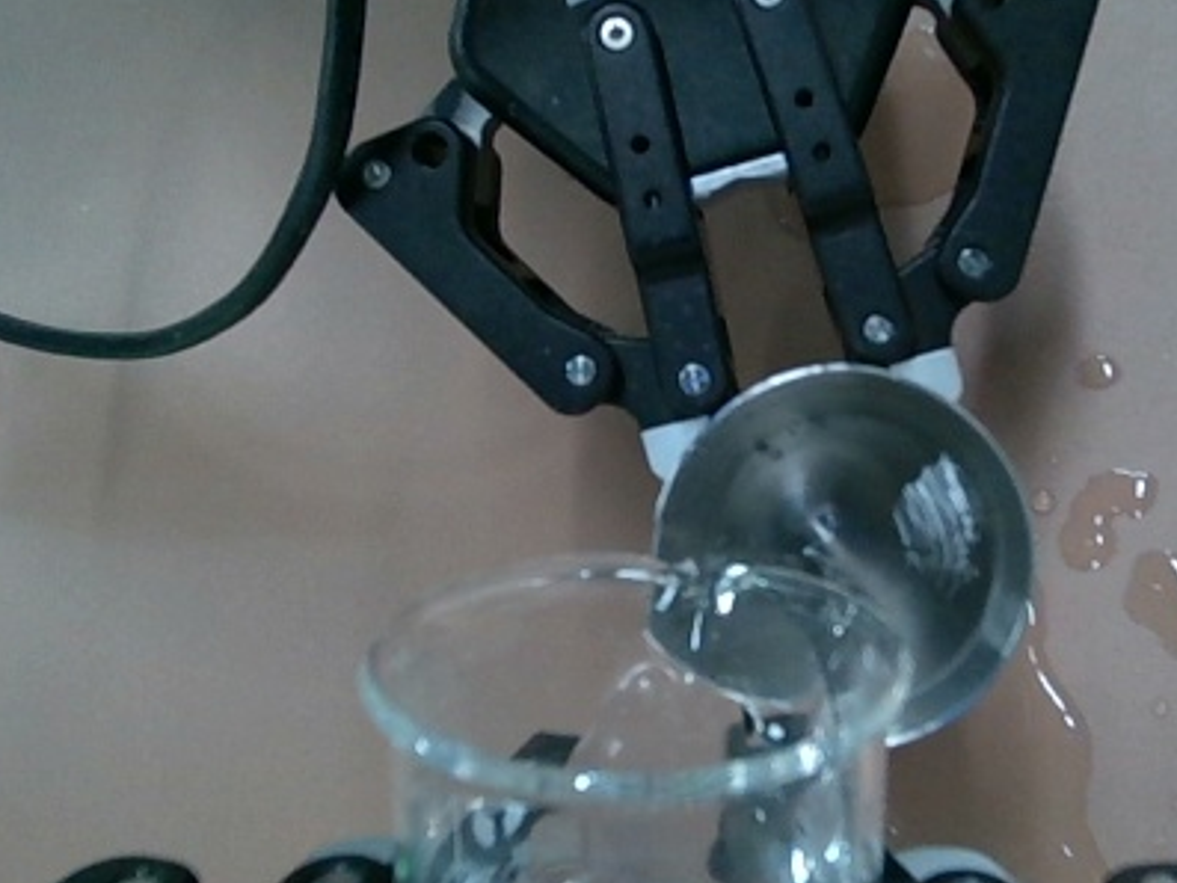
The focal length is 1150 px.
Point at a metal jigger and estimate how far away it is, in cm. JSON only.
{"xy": [840, 472], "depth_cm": 15.9}
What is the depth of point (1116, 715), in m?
0.247
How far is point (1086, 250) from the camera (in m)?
0.275
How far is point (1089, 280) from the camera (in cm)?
27.2
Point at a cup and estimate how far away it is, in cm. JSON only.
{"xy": [635, 739], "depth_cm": 14.3}
